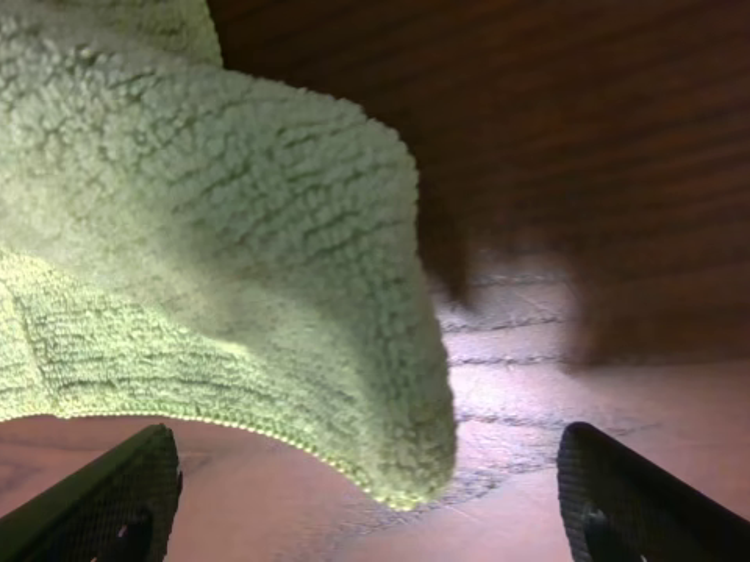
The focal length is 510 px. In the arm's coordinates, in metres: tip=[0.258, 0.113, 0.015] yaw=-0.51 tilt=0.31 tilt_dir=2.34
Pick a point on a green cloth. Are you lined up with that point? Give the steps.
Green cloth: pixel (141, 252)
Going straight down, the gripper lands at: (360, 464)
Error right in the image ~ -0.035 m
Error up in the image ~ 0.041 m
Image right, in the arm's axes = (cos(yaw), sin(yaw)) = (cos(-0.51), sin(-0.51)) = (0.873, -0.488)
Image up, in the arm's axes = (-sin(yaw), cos(yaw)) = (0.488, 0.873)
Move = error right * image right + error up * image up = -0.035 * (0.873, -0.488) + 0.041 * (0.488, 0.873) = (-0.011, 0.053) m
Target = tip + move = (0.258, 0.113) + (-0.011, 0.053) = (0.247, 0.166) m
Length of the move = sqrt((-0.011)**2 + 0.053**2) = 0.054 m
Lined up (within 0.02 m)? 0.054 >= 0.02, so no
